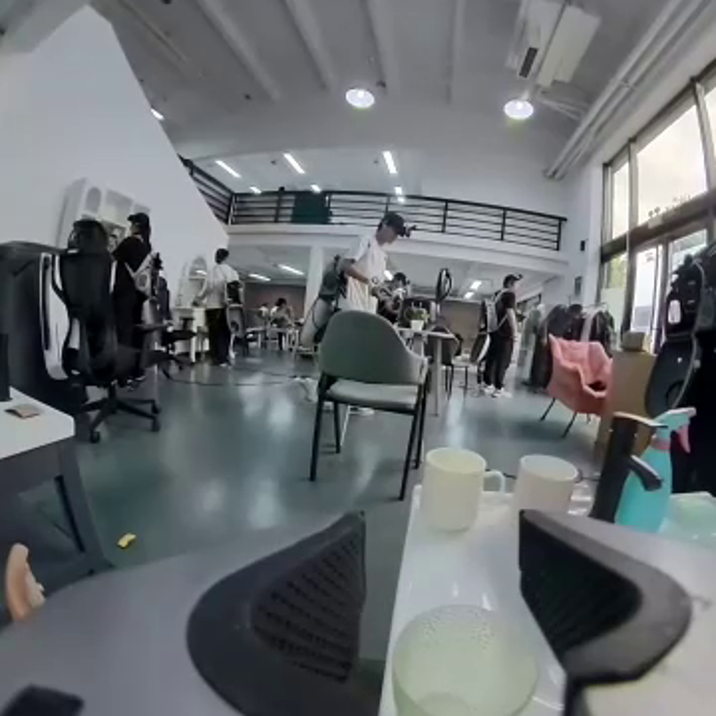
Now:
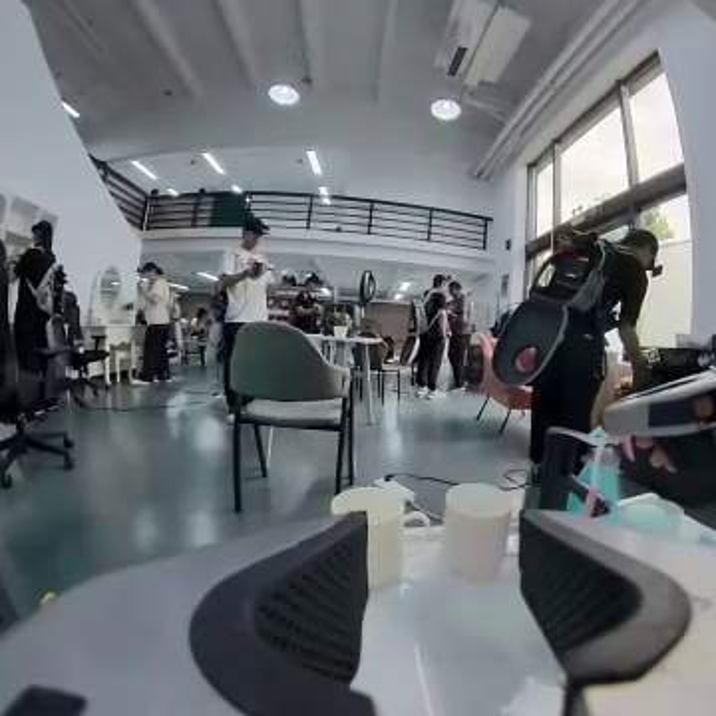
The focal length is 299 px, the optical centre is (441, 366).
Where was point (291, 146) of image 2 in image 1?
[367, 147]
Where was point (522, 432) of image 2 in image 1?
[586, 437]
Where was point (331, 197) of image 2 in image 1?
[406, 197]
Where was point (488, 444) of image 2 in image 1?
[551, 445]
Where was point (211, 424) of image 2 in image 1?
[285, 404]
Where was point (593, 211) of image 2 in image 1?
[671, 214]
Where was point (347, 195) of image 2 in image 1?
[422, 195]
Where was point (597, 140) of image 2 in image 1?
[674, 139]
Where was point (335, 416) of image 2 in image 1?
[410, 402]
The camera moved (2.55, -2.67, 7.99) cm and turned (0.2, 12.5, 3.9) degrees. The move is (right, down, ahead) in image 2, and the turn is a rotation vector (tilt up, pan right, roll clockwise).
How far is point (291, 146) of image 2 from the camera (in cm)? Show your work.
Match in image 1: (367, 147)
Lens distortion: too large to triangulate
Estimated depth ≈ 497.0 cm
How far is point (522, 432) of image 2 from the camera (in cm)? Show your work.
Match in image 1: (586, 437)
Lens distortion: too large to triangulate
Estimated depth ≈ 259.7 cm
